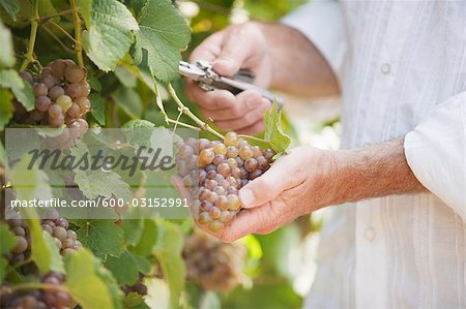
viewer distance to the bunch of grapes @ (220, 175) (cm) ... 126.2
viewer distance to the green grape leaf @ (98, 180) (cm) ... 123.2
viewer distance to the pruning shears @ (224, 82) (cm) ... 150.9
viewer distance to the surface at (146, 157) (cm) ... 133.5
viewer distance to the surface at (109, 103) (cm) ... 154.7
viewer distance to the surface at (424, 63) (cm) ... 154.4
